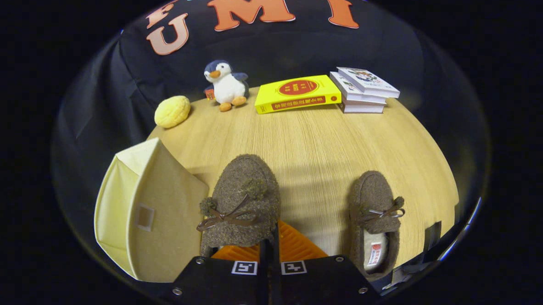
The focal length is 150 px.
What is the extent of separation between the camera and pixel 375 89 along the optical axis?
338mm

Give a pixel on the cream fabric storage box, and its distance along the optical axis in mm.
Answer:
(149, 214), 132 mm

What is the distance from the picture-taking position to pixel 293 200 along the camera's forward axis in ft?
0.86

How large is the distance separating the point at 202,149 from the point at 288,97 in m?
0.31

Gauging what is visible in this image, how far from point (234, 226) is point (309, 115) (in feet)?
1.33

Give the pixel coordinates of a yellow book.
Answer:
[297, 94]

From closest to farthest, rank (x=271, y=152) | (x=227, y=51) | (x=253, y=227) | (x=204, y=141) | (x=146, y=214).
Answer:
(x=253, y=227) < (x=146, y=214) < (x=271, y=152) < (x=204, y=141) < (x=227, y=51)

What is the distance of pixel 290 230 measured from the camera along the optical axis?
11.2cm

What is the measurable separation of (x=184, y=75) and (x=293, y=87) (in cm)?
66.7

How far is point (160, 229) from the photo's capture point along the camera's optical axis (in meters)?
0.14

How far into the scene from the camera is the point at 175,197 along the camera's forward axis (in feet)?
0.64

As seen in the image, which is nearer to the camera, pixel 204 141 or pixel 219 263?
pixel 219 263

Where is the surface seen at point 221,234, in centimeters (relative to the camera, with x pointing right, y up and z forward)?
(-3.8, -7.1, 9.4)

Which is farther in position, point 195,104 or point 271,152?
point 195,104

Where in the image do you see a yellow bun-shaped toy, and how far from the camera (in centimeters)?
[172, 111], 48.0 centimeters

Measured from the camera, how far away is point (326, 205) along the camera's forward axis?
242 millimetres

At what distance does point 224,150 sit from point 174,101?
362 millimetres

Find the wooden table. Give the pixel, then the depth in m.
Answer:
(319,141), 0.351 m

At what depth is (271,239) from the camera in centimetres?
9.8

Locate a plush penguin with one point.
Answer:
[226, 85]

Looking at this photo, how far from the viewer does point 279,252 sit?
7.8 cm

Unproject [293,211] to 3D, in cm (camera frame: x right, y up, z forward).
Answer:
(4.0, -11.9, 24.5)
